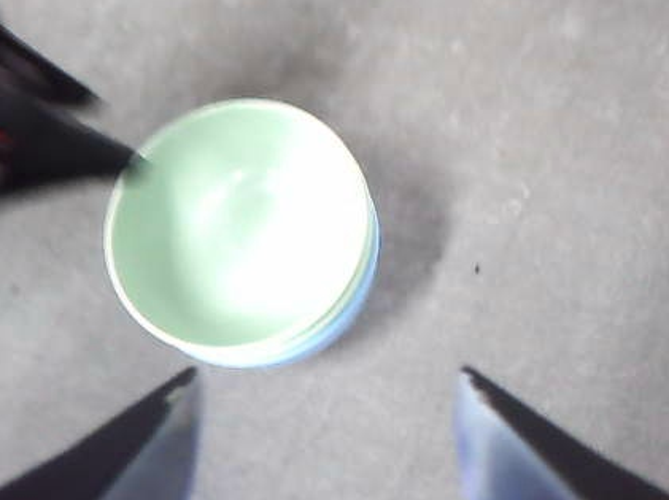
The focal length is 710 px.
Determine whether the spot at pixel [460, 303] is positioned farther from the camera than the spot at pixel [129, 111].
No

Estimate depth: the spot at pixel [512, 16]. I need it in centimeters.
48.1 centimeters

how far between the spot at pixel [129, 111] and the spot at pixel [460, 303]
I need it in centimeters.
27.9 centimeters

